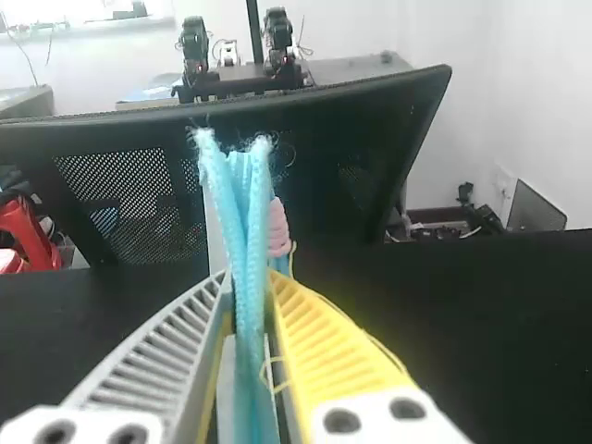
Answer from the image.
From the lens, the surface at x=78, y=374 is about 44.3 cm away.
